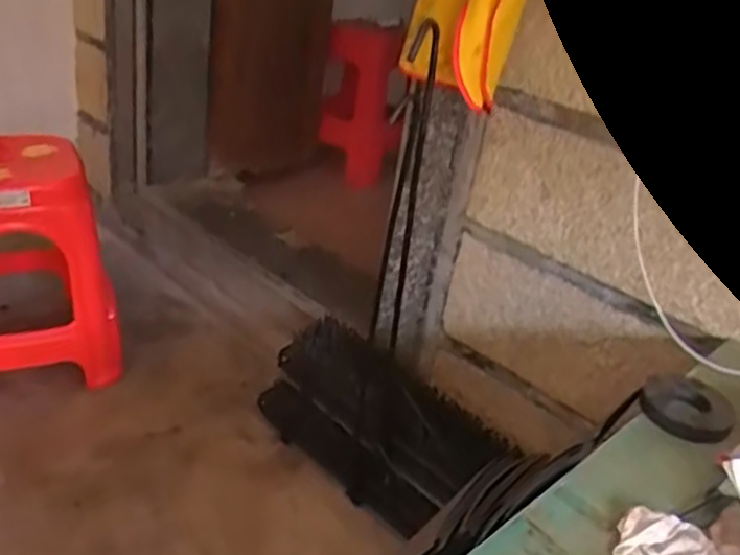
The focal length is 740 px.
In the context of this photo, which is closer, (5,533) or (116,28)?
(5,533)

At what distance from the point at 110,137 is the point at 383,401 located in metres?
1.29

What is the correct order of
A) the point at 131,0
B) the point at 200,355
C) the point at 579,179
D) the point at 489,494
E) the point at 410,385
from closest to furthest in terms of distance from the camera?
the point at 489,494, the point at 579,179, the point at 410,385, the point at 200,355, the point at 131,0

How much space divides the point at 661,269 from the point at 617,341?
15.3cm

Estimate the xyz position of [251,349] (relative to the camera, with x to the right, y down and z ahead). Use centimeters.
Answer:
(-27.1, 16.5, 169.2)

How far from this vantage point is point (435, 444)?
4.300 ft

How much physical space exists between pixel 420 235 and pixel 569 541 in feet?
2.52

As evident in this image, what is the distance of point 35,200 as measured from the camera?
4.584 feet

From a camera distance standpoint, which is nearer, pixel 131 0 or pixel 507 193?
pixel 507 193

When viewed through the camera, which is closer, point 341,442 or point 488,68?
point 488,68

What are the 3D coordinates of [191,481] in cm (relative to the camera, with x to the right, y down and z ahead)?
(-34.3, 39.3, 142.3)

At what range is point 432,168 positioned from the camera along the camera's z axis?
1301 mm

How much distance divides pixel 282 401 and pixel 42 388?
1.750 feet

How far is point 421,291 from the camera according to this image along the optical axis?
140.3 cm

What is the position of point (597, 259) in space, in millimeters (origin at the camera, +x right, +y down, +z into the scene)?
(343, -27, 1123)

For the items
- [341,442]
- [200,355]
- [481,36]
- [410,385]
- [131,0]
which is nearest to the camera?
[481,36]

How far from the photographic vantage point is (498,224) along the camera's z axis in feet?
4.05

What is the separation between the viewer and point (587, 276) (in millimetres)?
1143

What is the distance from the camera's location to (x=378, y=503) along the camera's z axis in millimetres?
1390

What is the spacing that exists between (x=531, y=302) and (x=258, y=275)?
0.74 m

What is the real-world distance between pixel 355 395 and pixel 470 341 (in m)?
0.23

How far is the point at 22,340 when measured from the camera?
1.54m

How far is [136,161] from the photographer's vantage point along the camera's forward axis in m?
2.08
